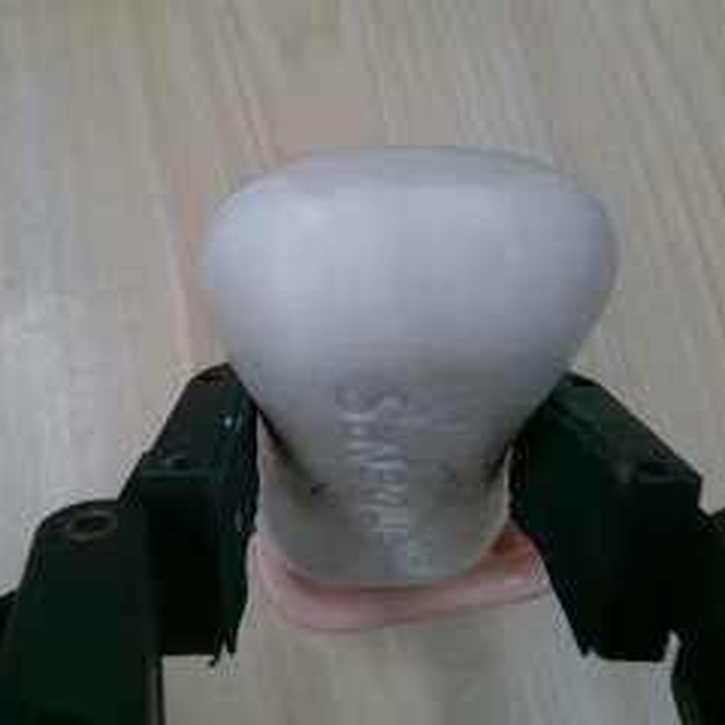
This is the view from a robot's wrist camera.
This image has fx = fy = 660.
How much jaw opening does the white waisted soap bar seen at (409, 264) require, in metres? 0.04 metres.
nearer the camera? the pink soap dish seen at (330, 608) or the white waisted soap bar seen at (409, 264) The white waisted soap bar.
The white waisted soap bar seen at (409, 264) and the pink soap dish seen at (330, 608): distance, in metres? 0.11 metres.
